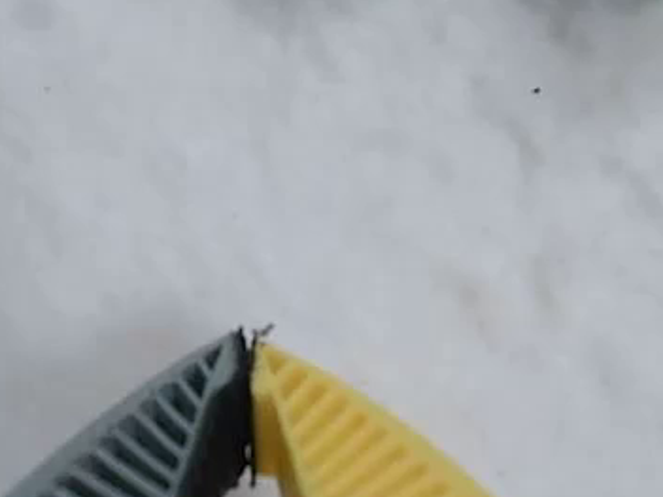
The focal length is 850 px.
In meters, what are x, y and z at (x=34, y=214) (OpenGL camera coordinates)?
(-0.054, 0.006, -0.154)

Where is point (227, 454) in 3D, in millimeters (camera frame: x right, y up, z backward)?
(-14, -28, -116)

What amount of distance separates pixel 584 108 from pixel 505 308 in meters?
0.04

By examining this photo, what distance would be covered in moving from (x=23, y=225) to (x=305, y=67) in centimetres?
5.9

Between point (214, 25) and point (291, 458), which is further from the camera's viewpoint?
point (214, 25)

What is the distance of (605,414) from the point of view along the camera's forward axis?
0.14 metres

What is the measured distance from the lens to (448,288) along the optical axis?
5.62 inches

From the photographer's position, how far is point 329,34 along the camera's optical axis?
0.15 metres

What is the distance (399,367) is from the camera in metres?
0.14

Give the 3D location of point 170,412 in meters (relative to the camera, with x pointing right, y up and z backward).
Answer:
(-0.021, -0.022, -0.112)

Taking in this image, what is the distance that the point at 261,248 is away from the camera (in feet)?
0.49

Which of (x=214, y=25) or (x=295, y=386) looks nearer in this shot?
(x=295, y=386)

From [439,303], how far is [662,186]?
4.1cm

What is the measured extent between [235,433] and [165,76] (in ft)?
0.22

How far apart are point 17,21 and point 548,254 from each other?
106 millimetres

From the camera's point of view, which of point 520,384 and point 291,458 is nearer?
point 291,458

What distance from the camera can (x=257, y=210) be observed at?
0.15m

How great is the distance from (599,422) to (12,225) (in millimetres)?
107

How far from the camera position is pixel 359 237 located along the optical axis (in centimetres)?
14.6

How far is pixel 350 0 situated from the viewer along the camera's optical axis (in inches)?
5.90

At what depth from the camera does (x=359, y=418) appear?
11.6cm
